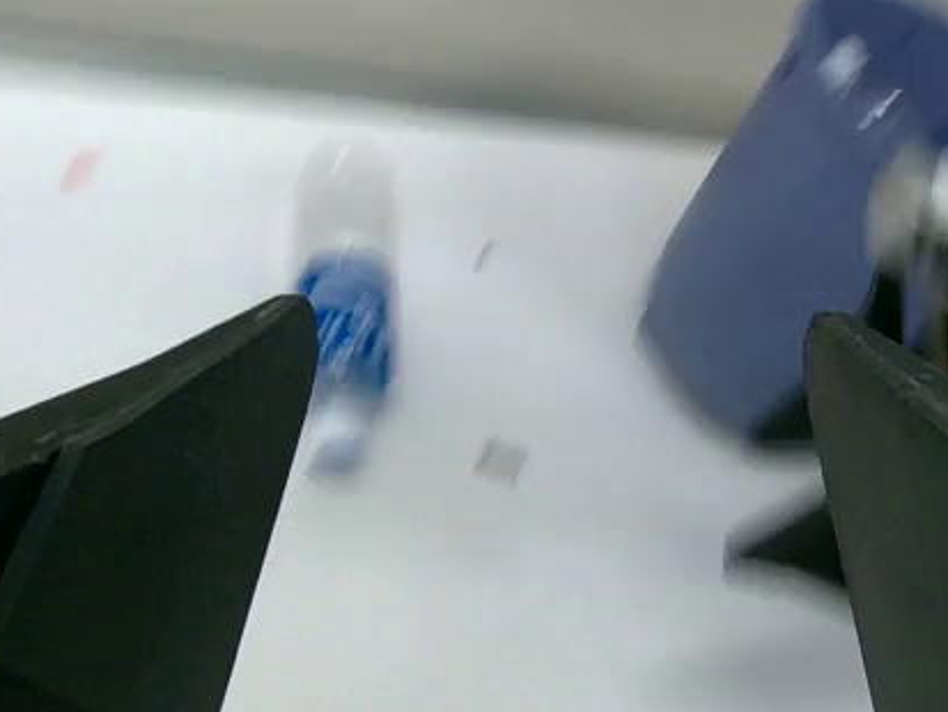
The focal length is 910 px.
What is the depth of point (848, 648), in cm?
55.9
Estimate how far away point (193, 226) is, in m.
0.556
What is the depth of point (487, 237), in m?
0.655
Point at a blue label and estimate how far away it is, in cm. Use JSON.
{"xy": [345, 288], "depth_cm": 50.2}
